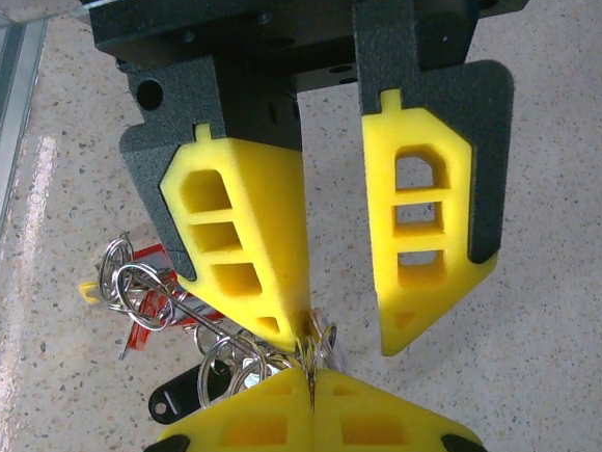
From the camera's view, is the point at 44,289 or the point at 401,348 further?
the point at 44,289

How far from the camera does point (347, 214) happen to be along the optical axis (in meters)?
0.29

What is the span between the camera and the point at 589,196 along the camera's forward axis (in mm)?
369

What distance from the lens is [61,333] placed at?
22.3cm

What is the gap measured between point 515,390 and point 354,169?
204 mm

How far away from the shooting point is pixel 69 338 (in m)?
0.22

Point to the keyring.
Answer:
(325, 341)

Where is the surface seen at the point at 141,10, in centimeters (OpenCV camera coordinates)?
(-3.0, -4.0, 7.7)

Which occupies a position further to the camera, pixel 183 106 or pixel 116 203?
pixel 116 203

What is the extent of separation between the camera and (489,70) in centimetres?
6.8

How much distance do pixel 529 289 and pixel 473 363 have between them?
83 mm

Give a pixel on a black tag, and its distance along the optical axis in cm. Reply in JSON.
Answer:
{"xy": [179, 397], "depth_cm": 22.8}

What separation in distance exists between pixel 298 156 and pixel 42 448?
205 mm

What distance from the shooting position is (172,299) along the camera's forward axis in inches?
9.12

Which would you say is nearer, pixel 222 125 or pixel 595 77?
pixel 222 125

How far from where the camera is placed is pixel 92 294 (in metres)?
0.23

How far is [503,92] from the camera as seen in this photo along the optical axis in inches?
2.71

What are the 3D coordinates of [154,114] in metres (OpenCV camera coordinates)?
(-0.031, -0.023, 0.086)
